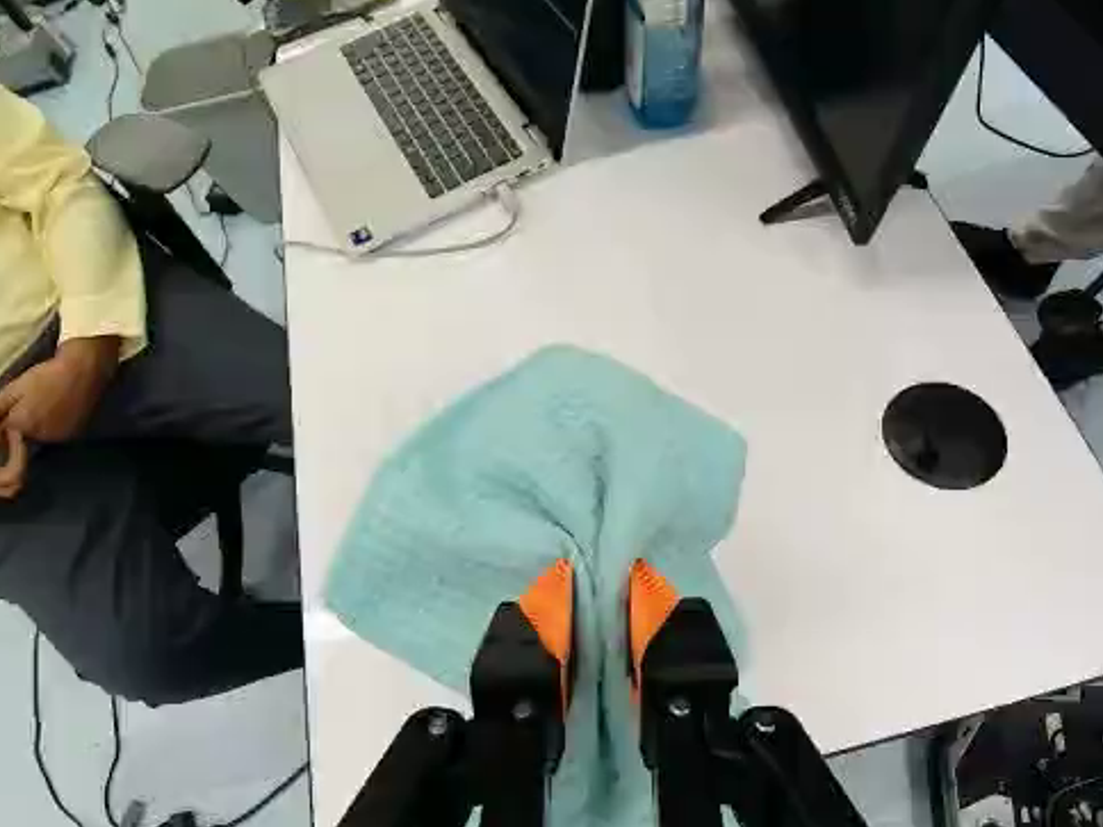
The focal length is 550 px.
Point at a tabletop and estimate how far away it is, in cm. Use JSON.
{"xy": [828, 629], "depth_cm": 36.5}
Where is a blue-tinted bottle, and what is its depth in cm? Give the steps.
Location: (664, 23)
Edges: (628, 23), (703, 26)
Span in the image = √((703 - 628)² + (26 - 23)²) = 75 px
Real span ≈ 6.6 cm
Depth = focal length · real span / span in the image = 550 · 6.6 / 75 = 48.4 cm
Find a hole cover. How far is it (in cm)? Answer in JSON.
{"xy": [942, 438], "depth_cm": 40.7}
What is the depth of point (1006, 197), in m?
1.45
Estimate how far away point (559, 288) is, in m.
0.49
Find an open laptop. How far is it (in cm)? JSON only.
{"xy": [402, 108], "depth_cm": 56.8}
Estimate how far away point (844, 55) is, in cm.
39.5
